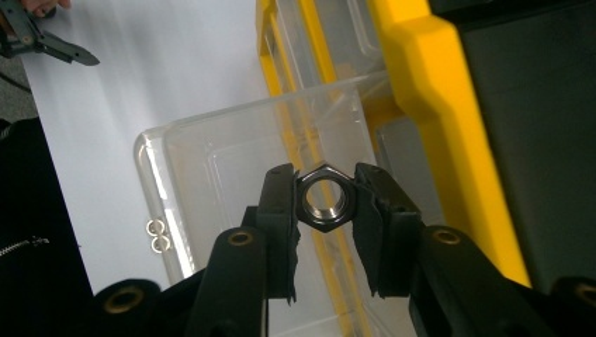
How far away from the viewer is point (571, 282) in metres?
0.06

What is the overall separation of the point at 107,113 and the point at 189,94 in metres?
0.10

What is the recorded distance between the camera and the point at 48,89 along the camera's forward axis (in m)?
0.36

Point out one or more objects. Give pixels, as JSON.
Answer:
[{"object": "clear drawer", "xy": [211, 183]}, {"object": "hex nut", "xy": [322, 197]}]

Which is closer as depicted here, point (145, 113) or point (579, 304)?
point (579, 304)

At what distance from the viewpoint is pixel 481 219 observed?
3.62 inches

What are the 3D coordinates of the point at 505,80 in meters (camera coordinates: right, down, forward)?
(0.064, -0.027, 0.093)

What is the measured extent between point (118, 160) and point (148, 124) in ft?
0.18

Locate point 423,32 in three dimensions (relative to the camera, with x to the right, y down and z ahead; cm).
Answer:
(3.8, -4.0, 9.1)

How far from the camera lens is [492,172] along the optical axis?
9.1 centimetres

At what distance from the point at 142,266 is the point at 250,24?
33.4 cm

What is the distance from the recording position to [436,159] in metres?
0.10

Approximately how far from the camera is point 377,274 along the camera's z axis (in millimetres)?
79

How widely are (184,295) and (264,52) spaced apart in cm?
34.7

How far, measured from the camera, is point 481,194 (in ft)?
0.30

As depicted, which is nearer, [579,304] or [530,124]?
[579,304]

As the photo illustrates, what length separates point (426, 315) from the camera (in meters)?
0.07

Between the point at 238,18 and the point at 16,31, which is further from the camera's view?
the point at 238,18
